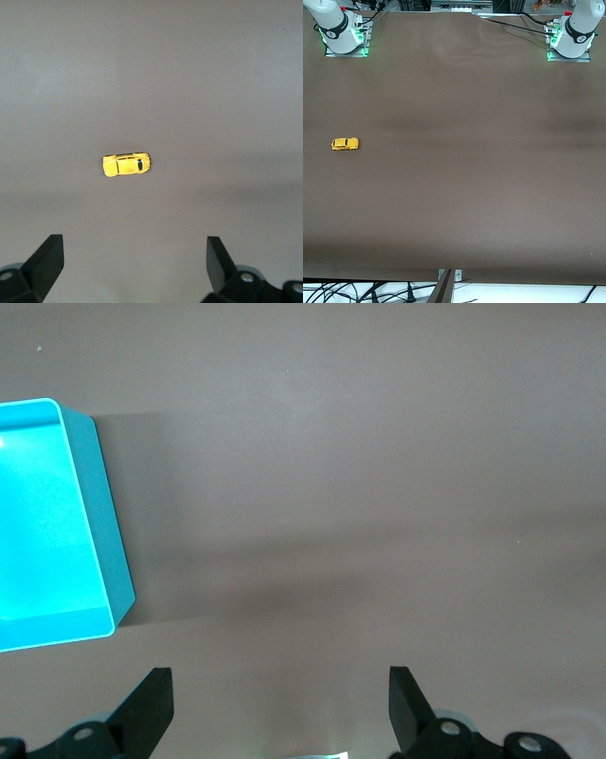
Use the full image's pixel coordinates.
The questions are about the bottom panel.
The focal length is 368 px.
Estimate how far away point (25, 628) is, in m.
0.569
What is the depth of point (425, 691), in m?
0.679
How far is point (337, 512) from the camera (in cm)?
58.7
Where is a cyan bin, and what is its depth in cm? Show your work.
Pixel: (94, 493)
Opposite edges: (67, 408), (67, 642)
Span in the image = 642 − 408 = 234 px
True span ≈ 33.0 cm
Distance from the camera = focal length × true span / span in the image = 368 × 33.0 / 234 = 51.9 cm
